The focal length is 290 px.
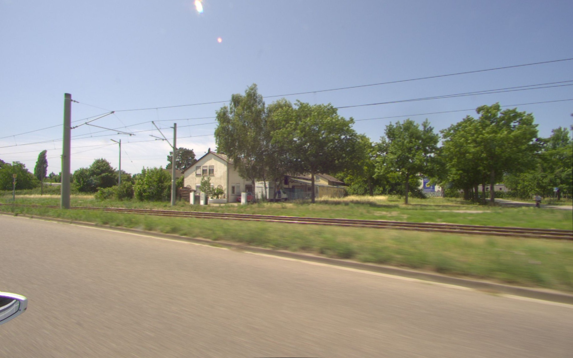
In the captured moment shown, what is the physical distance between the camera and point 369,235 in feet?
24.8

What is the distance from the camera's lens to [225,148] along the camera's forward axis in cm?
3027

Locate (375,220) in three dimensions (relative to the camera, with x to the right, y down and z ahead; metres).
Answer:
(5.39, 2.13, 17.79)

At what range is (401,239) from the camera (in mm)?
7092

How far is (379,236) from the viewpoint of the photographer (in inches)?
292

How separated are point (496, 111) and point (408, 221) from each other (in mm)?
26356

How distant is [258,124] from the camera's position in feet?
102

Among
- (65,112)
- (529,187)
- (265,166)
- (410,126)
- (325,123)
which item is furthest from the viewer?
(529,187)

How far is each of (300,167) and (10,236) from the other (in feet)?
86.1

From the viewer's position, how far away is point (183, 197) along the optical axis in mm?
35595

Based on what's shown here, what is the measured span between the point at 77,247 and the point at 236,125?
81.4ft

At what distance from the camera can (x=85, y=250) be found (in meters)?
6.80

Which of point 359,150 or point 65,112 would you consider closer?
point 65,112

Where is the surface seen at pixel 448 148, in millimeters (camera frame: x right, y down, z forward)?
(19290, -4115, 34964)

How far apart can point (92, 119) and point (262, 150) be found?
15256 millimetres

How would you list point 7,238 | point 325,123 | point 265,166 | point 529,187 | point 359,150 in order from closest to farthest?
point 7,238 < point 325,123 < point 359,150 < point 265,166 < point 529,187

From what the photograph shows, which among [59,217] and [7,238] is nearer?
[7,238]

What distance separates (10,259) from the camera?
19.6 feet

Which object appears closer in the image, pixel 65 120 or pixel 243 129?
pixel 65 120

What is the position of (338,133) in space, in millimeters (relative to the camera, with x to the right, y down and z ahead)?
(4952, -4662, 27999)

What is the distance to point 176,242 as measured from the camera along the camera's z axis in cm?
783

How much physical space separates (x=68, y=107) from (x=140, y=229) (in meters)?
14.2

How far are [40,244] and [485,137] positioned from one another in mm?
37733
